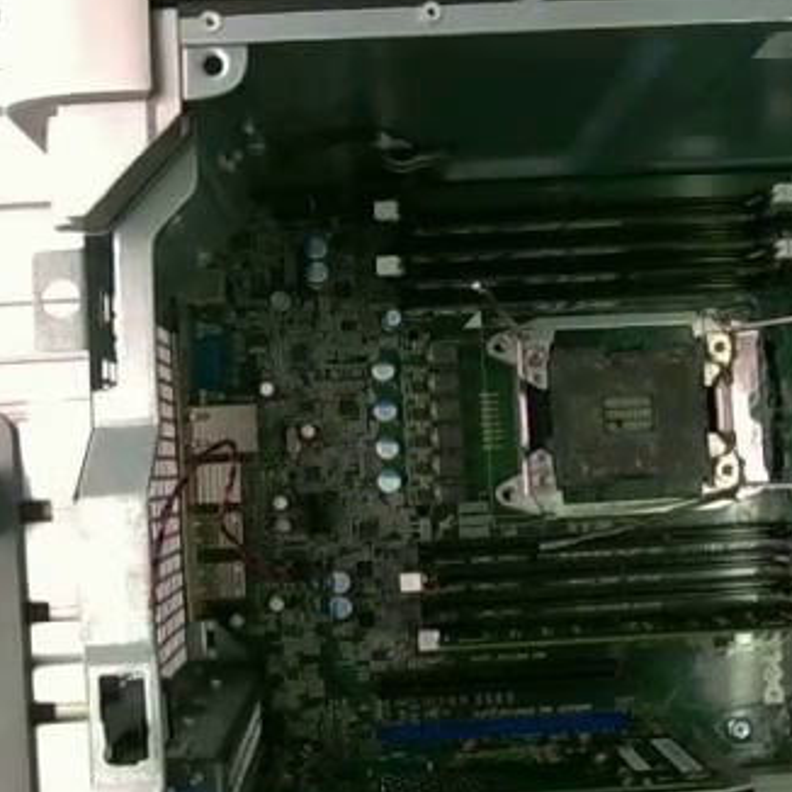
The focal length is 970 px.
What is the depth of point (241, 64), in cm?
21.7
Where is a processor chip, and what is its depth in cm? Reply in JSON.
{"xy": [628, 404], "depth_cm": 36.2}
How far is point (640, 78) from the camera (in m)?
0.26
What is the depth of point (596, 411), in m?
0.36
